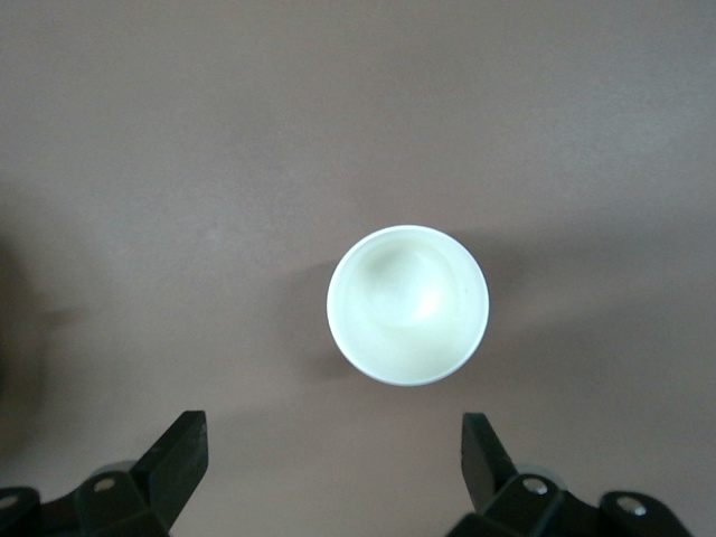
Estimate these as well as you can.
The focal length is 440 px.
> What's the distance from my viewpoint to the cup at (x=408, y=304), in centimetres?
28.4 centimetres
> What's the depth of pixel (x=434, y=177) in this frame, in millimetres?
283 millimetres
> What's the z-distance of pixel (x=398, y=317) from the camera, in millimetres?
285 millimetres
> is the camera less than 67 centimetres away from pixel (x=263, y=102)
yes
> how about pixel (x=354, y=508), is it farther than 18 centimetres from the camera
yes
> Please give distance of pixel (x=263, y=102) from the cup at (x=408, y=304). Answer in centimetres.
16.3 centimetres
